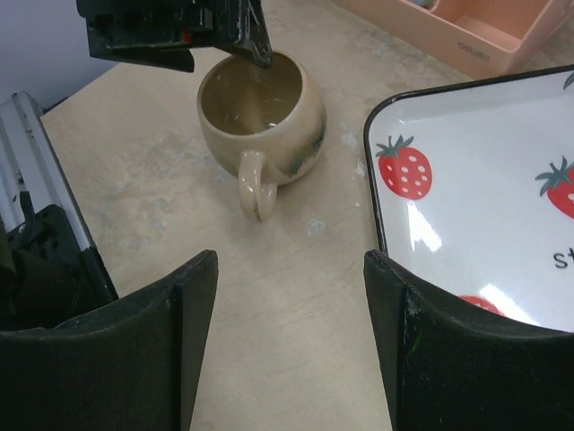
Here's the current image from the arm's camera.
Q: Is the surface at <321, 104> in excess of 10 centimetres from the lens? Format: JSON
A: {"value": true}
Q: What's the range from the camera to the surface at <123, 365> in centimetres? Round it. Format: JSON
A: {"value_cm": 7}
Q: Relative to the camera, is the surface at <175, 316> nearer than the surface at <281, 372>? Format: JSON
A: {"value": true}
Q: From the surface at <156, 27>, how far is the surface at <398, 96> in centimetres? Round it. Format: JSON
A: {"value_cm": 21}
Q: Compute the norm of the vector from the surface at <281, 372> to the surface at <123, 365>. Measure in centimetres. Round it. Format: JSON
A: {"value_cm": 22}
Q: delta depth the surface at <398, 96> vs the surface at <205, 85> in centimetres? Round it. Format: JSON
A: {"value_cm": 4}
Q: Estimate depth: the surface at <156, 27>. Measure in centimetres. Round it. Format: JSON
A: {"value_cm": 18}
